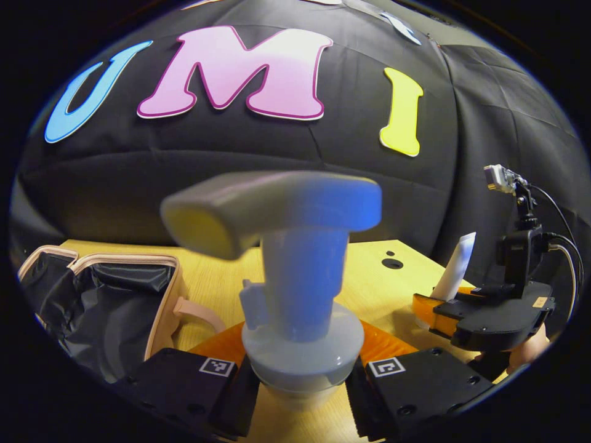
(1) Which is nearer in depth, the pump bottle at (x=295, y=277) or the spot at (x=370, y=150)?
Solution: The pump bottle at (x=295, y=277)
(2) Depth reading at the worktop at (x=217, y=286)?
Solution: 0.309 meters
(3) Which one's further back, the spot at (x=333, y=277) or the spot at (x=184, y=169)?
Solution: The spot at (x=184, y=169)
